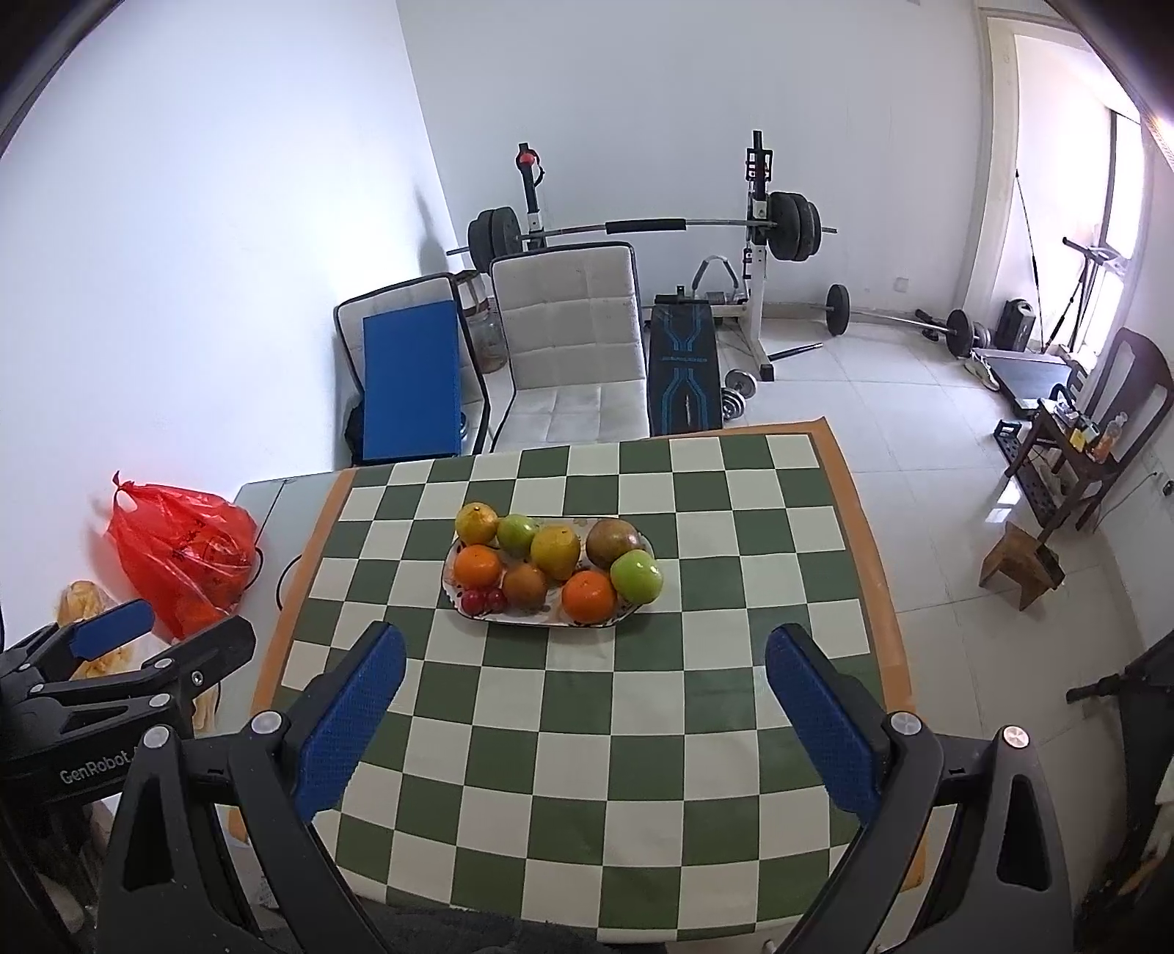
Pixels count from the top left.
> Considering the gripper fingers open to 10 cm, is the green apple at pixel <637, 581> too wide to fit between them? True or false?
False.
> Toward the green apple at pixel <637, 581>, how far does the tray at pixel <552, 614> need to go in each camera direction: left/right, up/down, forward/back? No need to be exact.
Right 10 cm, up 5 cm and back 5 cm.
